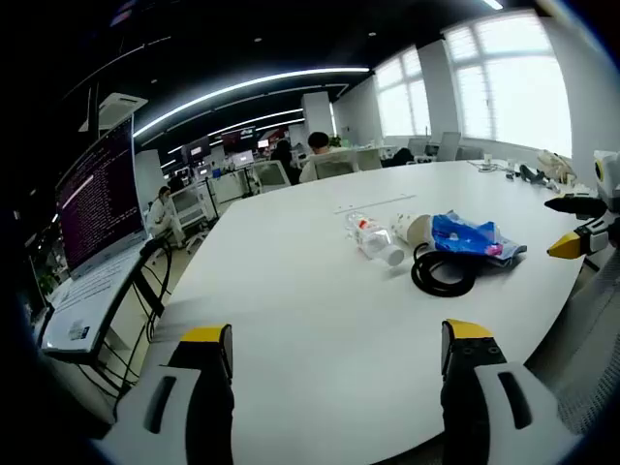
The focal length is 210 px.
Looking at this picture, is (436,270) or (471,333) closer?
(471,333)

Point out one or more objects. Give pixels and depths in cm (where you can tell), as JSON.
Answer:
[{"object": "clear plastic bottle", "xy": [375, 239]}, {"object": "blue plastic bag", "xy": [475, 236], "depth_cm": 29.1}, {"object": "white round table", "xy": [320, 281], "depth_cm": 34.1}, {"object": "black coiled cable", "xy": [444, 271]}, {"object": "paper cup", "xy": [412, 229], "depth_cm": 35.0}, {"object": "laptop", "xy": [97, 208]}]

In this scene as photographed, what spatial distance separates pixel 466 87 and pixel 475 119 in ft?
1.582

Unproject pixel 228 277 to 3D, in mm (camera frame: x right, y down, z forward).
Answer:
(-218, 82, 391)

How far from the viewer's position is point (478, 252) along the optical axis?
0.844ft

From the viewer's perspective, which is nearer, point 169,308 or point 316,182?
point 169,308

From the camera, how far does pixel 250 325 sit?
268 mm

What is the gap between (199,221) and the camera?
2549 mm

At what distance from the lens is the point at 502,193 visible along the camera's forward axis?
58.8 centimetres

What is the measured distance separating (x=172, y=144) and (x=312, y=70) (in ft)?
14.458

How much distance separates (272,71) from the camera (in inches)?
115.44

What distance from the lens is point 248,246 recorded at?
1.673 feet

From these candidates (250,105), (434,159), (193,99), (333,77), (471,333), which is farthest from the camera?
(250,105)

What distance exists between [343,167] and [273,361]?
197.7 cm

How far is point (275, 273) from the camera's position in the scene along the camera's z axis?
38.1 centimetres

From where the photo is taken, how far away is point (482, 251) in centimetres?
25.7

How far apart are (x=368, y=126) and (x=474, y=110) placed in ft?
11.071

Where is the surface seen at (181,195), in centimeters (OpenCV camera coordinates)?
(-204.2, -59.5, 221.3)
